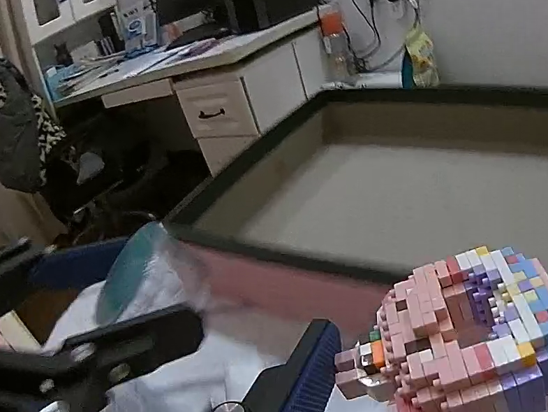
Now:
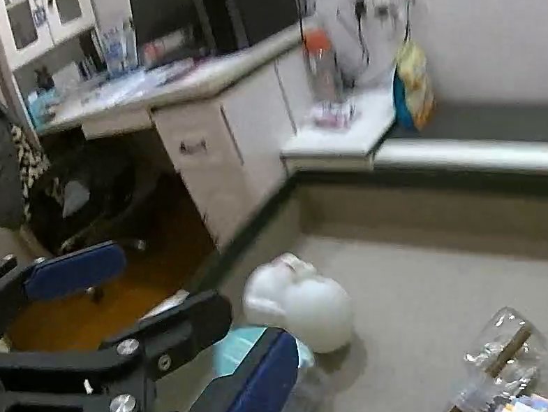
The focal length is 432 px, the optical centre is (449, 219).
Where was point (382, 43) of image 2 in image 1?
[393, 28]
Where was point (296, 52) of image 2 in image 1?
[312, 32]
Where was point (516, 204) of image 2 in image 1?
[498, 112]
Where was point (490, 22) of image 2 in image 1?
[494, 10]
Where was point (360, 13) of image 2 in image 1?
out of view
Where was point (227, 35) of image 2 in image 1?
[249, 14]
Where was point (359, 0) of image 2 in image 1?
out of view
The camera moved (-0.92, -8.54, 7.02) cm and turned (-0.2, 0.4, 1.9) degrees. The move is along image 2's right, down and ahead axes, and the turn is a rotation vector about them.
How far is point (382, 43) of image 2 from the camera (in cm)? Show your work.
Same point in image 1: (393, 28)
Lens distortion: too large to triangulate
Estimated depth: about 124.5 cm
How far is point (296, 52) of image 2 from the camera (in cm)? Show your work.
Same point in image 1: (312, 32)
Lens distortion: too large to triangulate
Estimated depth: about 116.2 cm
